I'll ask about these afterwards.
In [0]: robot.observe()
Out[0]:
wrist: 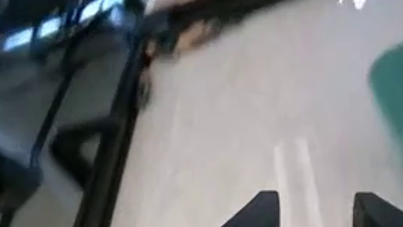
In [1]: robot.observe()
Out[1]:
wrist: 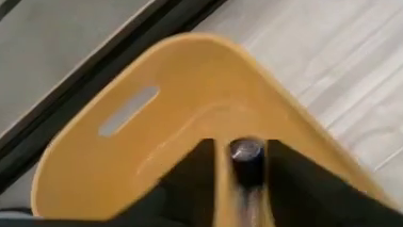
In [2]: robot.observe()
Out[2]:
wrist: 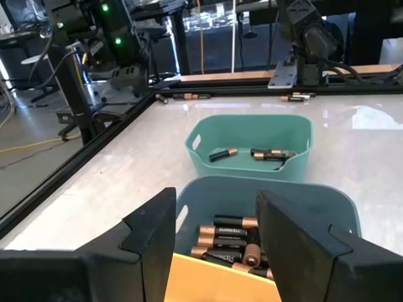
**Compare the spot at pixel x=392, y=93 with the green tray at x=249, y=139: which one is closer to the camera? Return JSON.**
{"result": "green tray at x=249, y=139"}

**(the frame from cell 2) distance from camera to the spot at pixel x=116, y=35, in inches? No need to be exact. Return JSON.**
{"result_in": 19}

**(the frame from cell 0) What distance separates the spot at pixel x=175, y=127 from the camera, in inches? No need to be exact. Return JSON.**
{"result_in": 18}

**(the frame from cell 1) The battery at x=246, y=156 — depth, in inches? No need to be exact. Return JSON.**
{"result_in": 4}

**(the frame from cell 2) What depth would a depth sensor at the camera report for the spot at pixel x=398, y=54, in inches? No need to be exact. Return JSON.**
{"result_in": 33}

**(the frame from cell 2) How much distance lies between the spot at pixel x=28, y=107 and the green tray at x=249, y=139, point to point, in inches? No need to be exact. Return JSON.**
{"result_in": 169}

